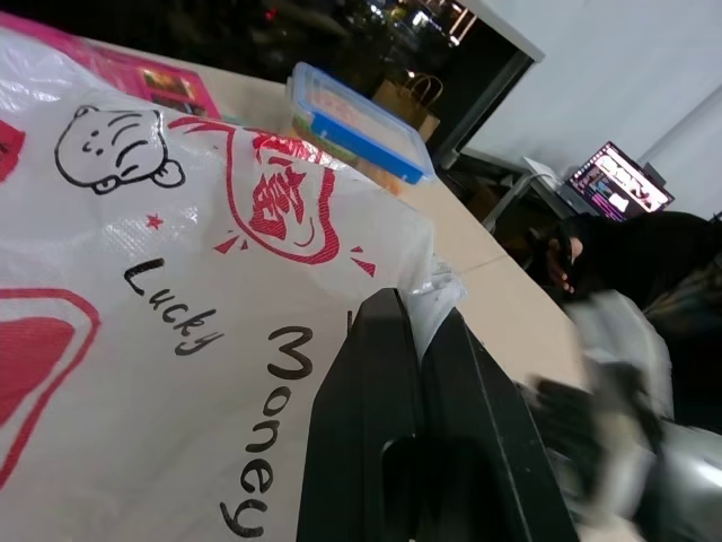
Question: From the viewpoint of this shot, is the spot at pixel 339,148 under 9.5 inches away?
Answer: no

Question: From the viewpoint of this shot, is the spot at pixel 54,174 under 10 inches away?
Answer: yes

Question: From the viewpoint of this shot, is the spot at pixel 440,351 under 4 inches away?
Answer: yes

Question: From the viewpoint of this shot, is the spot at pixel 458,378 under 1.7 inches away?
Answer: no

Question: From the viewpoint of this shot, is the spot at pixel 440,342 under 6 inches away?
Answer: yes

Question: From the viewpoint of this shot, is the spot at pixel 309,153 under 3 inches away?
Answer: no

